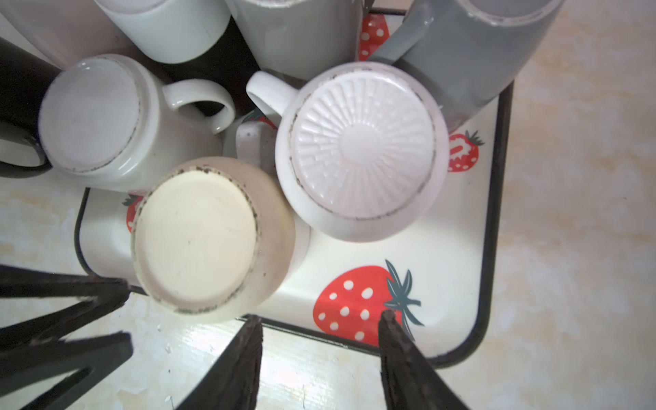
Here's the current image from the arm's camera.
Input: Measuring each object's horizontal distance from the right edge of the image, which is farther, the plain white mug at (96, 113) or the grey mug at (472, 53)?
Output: The plain white mug.
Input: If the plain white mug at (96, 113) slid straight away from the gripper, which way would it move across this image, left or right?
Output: Left.
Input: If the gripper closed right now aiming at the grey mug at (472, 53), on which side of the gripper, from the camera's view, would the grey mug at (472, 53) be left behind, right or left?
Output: Right.
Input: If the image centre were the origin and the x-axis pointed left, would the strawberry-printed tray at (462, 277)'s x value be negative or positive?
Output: Negative.
